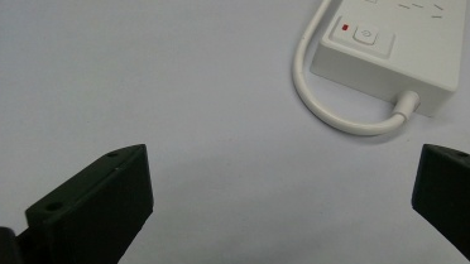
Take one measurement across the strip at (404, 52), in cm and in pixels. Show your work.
Actual size ≈ 9.0 cm
Opposite edges: (319, 43), (461, 59)
Size in pixels = sqrt((461 - 319)^2 + (59 - 43)^2) = 143 px
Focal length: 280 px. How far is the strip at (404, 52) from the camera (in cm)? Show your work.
Depth = focal length * actual size / size in pixels = 280 * 9.0 / 143 = 17.6 cm
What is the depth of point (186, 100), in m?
0.169
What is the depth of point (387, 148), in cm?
16.2
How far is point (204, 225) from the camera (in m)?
0.132
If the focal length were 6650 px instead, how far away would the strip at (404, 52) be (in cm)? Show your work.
Depth = focal length * actual size / size in pixels = 6650 * 9.0 / 143 = 418.5 cm
